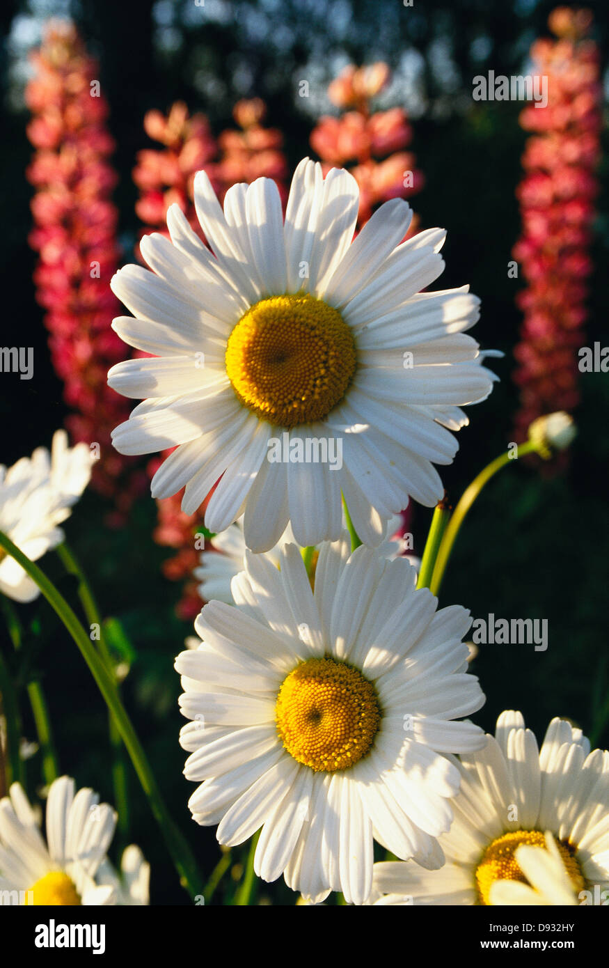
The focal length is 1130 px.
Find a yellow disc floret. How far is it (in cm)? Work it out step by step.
Location: (291, 359)
Opposite edges: (270, 422), (311, 297)
Size in pixels = √((311 − 270)² + (422 − 297)²) = 132 px
True size ≈ 2.3 cm
Distance from the camera = focal length × true size ÷ size in pixels = 1130 × 2.3 ÷ 132 = 19.7 cm
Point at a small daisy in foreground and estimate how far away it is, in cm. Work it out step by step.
Location: (294, 359)
Opposite edges: (172, 205), (425, 504)
Size in pixels = √((425 − 172)² + (504 − 205)²) = 392 px
True size ≈ 6.6 cm
Distance from the camera = focal length × true size ÷ size in pixels = 1130 × 6.6 ÷ 392 = 19.0 cm
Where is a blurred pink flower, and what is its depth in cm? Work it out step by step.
Location: (79, 246)
Opposite edges: (52, 21), (118, 509)
Size in pixels = √((118 − 52)² + (509 − 21)²) = 492 px
True size ≈ 22.6 cm
Distance from the camera = focal length × true size ÷ size in pixels = 1130 × 22.6 ÷ 492 = 51.9 cm
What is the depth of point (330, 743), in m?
0.192
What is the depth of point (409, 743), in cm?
18.6
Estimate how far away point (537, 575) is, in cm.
54.1
